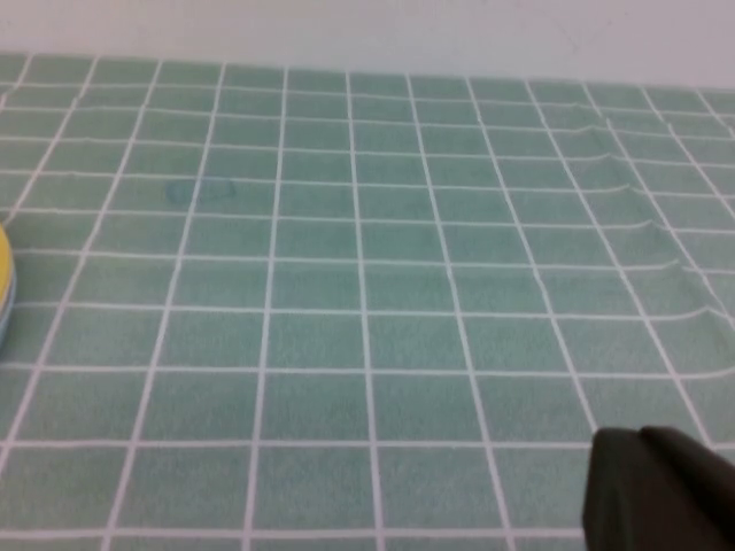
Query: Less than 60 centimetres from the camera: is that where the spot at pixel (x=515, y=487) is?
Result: Yep.
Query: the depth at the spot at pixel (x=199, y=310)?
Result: Looking through the camera, the spot at pixel (x=199, y=310) is about 32.2 centimetres away.
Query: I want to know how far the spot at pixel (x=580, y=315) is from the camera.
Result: In camera coordinates, the spot at pixel (x=580, y=315) has a depth of 34.2 centimetres.
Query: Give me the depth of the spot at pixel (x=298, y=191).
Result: The distance between the lens and the spot at pixel (x=298, y=191) is 40.1 centimetres.
